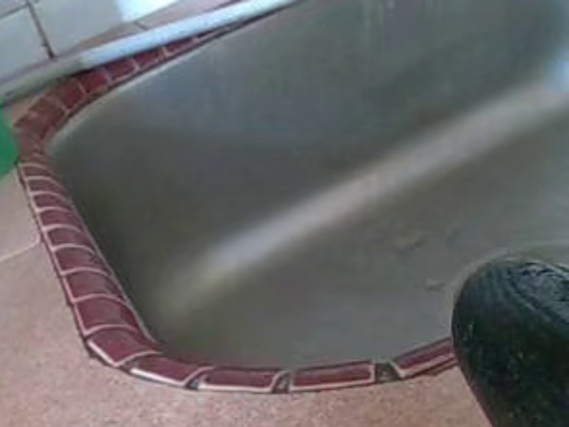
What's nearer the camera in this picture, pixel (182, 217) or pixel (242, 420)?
pixel (242, 420)
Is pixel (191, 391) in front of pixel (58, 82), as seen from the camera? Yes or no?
yes
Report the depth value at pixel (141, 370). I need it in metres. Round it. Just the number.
0.19
